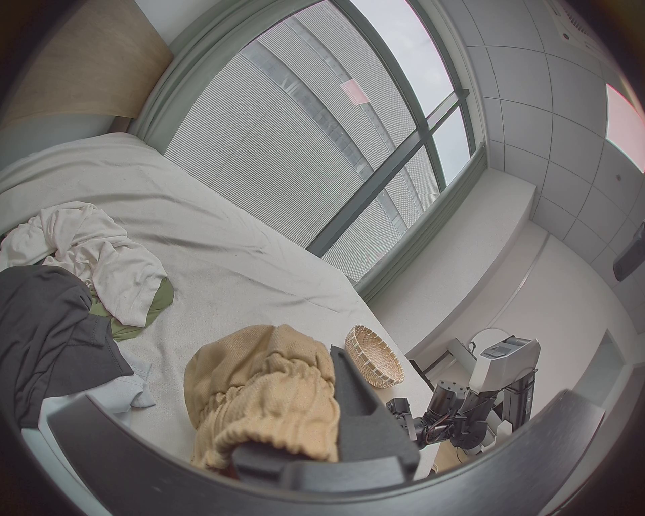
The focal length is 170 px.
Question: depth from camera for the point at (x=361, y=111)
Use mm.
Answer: approximately 1067 mm

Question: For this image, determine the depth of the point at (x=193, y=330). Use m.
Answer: approximately 0.262 m

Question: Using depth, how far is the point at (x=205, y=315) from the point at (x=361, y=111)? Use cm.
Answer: approximately 156.1 cm

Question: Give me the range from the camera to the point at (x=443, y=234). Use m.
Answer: approximately 1.875 m

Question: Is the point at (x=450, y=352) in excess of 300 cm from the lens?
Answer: no

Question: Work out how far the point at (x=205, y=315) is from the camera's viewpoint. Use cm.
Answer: approximately 30.7 cm

